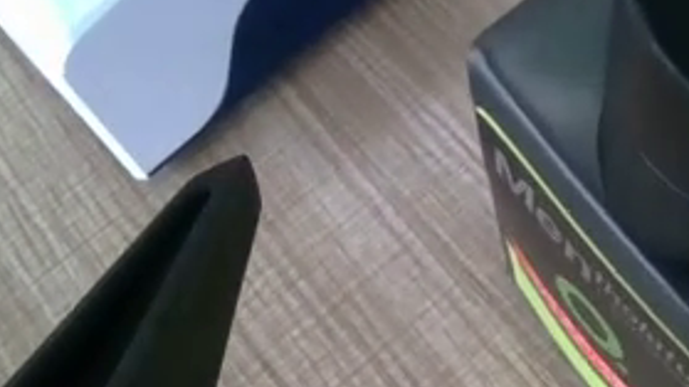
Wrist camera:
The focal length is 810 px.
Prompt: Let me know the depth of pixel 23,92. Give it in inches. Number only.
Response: 9.0

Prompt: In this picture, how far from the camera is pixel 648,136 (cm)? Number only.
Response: 6.7

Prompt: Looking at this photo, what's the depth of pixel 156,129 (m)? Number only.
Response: 0.198

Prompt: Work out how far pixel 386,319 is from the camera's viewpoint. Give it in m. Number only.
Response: 0.188

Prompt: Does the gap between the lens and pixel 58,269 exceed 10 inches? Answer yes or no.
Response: no

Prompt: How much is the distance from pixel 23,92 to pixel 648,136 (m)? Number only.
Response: 0.196

